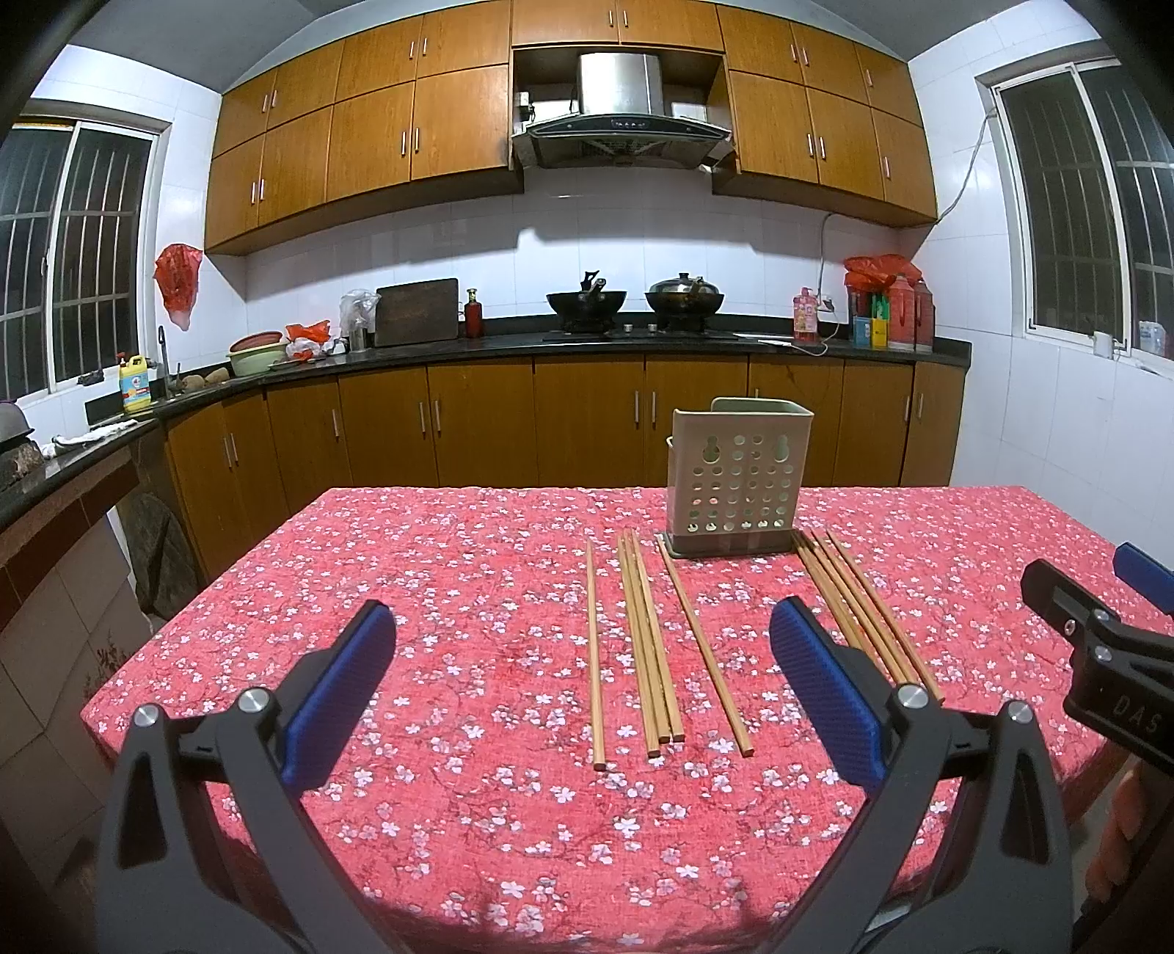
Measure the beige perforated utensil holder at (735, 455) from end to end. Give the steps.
True size: about 15.6 cm
Opposite edges: (738, 554), (740, 397)
Size in pixels = sqrt((740 - 738)^2 + (554 - 397)^2) = 157 px
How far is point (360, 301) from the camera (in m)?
1.792
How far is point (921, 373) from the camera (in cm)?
145.9
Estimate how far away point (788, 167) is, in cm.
137.9
